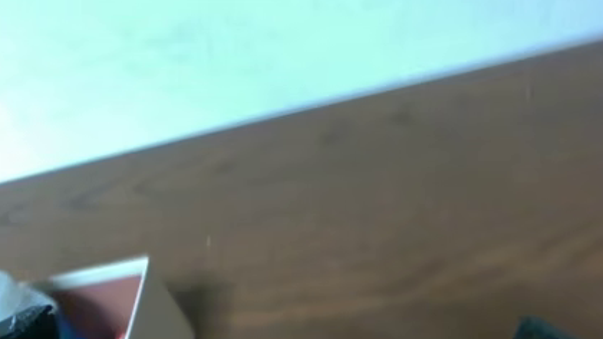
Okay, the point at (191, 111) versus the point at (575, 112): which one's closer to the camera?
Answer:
point at (575, 112)
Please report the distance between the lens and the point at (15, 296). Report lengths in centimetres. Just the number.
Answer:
28.0
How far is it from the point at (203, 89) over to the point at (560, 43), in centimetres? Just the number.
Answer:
45.4
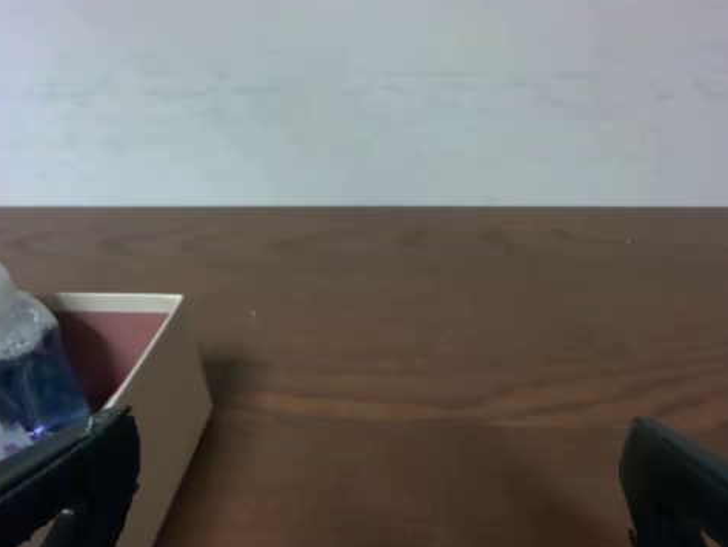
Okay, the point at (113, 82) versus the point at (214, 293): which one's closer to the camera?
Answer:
point at (214, 293)
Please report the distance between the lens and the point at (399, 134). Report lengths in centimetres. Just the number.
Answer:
56.7
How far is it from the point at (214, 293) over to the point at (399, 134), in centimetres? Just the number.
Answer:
27.1
